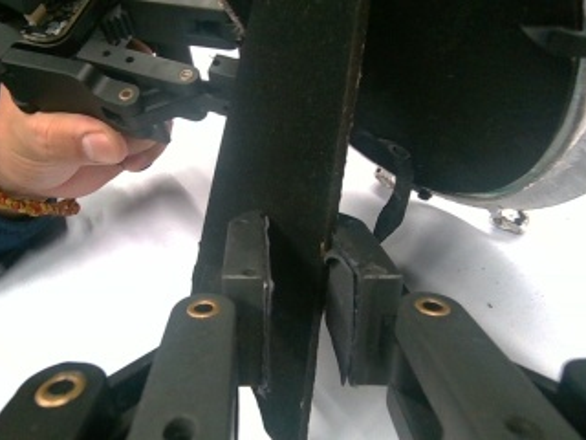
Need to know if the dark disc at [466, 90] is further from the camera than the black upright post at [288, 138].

Yes.

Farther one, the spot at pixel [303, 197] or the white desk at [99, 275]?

The white desk at [99, 275].

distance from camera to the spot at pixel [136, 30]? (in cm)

17.5 cm.

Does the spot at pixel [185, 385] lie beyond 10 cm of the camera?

No.

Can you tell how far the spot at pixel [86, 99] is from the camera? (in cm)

14.3 cm.

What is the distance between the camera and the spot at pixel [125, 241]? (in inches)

9.6 in.

